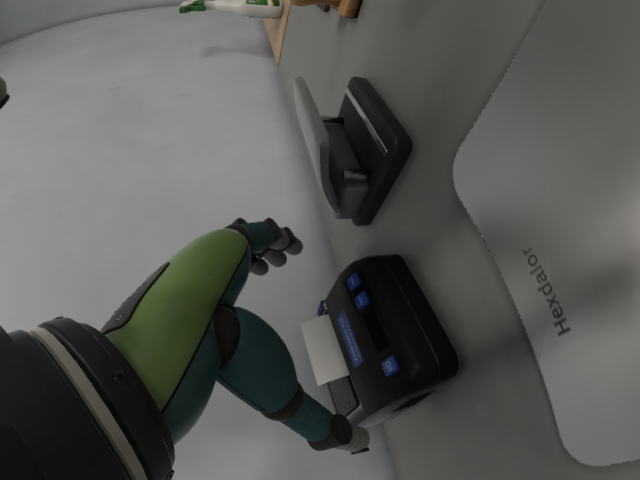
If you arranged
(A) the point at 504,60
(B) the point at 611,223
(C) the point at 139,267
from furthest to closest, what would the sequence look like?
(C) the point at 139,267 → (A) the point at 504,60 → (B) the point at 611,223

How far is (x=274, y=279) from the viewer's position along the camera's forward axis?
0.34 m

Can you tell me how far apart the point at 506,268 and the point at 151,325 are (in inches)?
5.51

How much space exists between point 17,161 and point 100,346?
2.015 ft

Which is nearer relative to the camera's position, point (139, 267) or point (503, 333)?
point (503, 333)

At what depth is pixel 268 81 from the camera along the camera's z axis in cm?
61.8

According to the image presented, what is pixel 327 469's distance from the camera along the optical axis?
229mm

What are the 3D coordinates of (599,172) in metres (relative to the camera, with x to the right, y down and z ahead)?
(0.098, -0.024, 0.068)

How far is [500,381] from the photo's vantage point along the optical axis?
13.3 centimetres

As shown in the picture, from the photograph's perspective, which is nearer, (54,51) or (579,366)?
(579,366)

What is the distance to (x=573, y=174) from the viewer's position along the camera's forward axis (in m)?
0.08

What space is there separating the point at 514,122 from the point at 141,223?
1.301 ft

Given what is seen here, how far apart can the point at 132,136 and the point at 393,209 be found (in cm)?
45.9

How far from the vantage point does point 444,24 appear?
148 mm

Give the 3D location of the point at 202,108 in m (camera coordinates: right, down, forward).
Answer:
(-0.229, -0.256, 0.505)

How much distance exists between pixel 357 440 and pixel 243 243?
11.4cm

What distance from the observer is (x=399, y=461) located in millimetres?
230

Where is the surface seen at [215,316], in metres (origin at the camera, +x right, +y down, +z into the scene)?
(-0.035, 0.025, 0.091)

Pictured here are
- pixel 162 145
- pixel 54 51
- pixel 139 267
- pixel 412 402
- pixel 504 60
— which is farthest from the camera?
pixel 54 51

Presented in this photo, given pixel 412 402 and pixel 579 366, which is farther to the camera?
pixel 412 402

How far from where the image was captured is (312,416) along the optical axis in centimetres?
11.5

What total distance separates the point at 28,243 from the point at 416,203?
1.586ft

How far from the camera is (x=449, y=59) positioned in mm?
153
